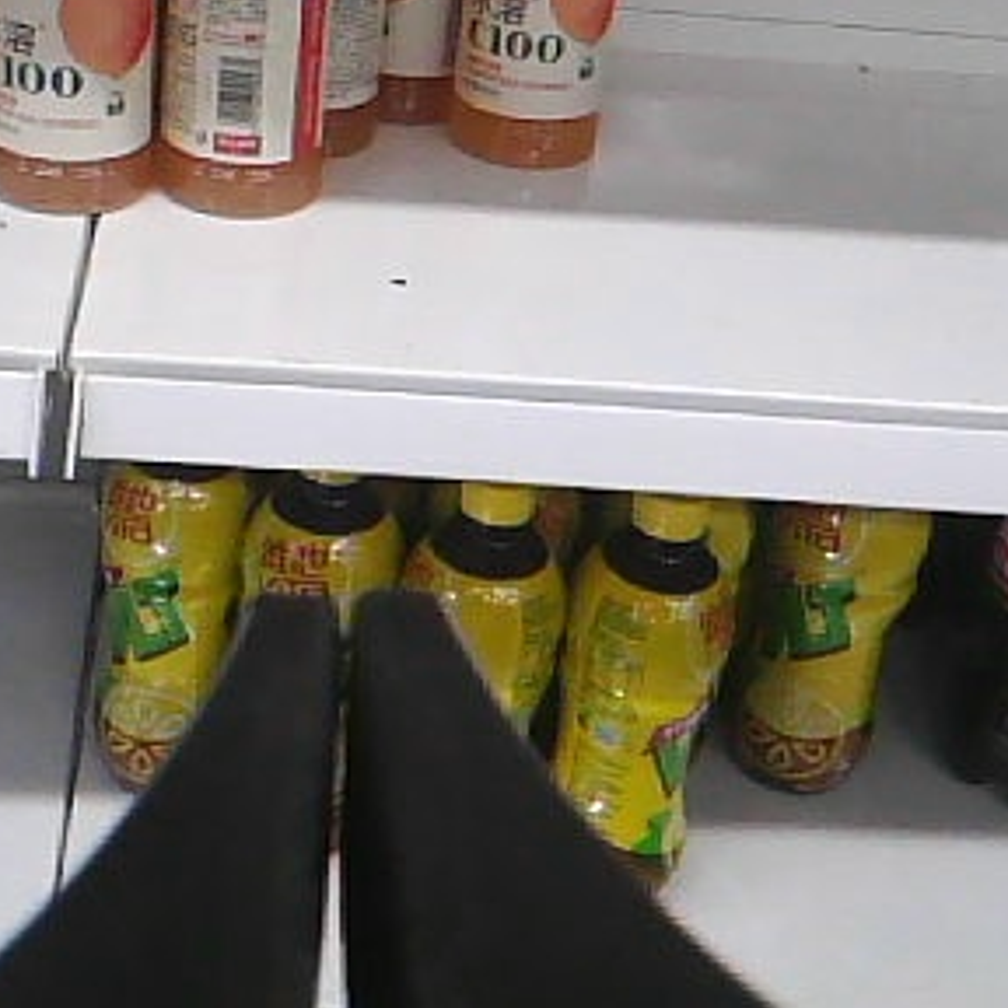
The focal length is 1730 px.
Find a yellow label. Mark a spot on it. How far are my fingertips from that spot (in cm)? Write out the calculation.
Where the fingertips would meet: at (347, 715), depth ≈ 12.0 cm
Yellow label: at (642, 659), depth ≈ 68.8 cm
Forward = object depth − fingertip depth = 68.8 − 12.0 = 56.8 cm
Right of the fingertips ≈ 11.7 cm
Down from the fingertips ≈ 12.0 cm
Total distance = √(forward² + right² + down²) = √(56.8² + 11.7² + 12.0²) = 59.2 cm
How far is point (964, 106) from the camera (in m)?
0.835
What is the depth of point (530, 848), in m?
0.084
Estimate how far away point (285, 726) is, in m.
0.095
